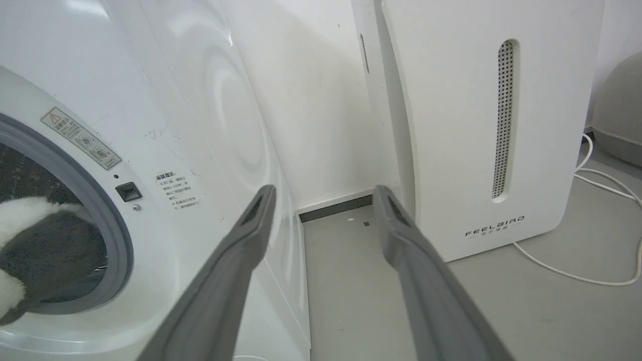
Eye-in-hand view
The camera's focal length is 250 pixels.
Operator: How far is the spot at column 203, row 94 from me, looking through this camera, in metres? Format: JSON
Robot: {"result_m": 0.346}
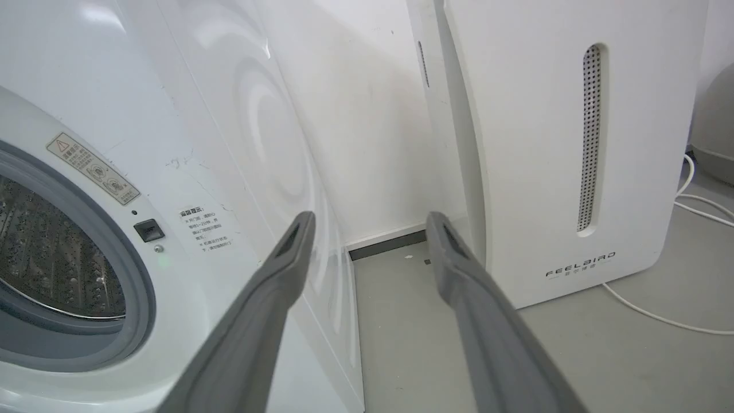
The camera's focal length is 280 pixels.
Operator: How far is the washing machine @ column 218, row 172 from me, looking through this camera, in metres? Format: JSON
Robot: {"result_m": 0.256}
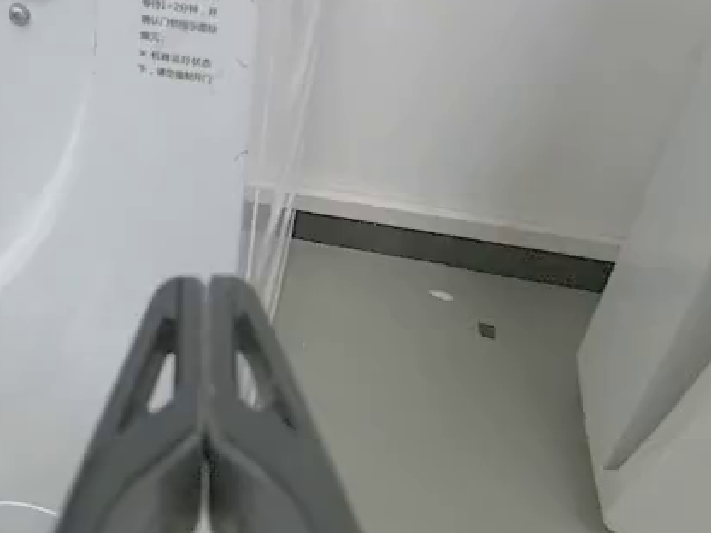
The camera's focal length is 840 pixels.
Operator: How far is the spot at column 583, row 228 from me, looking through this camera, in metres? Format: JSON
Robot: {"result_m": 0.957}
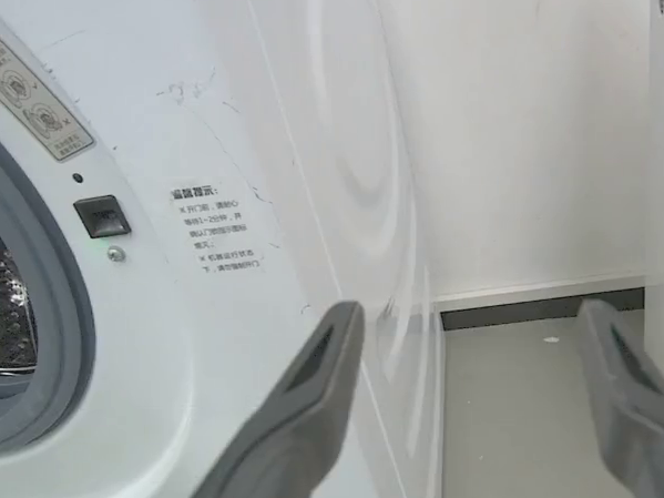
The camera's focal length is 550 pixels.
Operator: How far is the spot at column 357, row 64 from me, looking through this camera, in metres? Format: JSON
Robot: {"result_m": 0.522}
